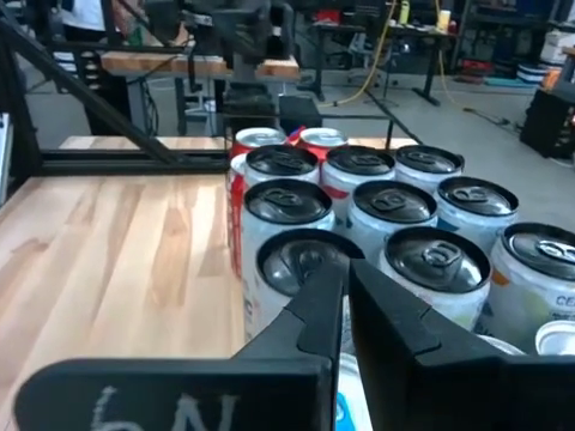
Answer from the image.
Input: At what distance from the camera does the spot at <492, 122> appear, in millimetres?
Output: 3750 millimetres
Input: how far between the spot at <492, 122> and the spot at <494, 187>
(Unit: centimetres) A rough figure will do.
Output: 408 centimetres
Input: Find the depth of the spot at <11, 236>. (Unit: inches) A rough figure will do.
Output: 21 inches
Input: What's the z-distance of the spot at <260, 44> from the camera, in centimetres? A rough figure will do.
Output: 45 centimetres
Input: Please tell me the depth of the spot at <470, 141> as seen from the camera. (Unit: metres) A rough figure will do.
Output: 3.28 metres
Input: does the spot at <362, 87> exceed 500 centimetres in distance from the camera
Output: no
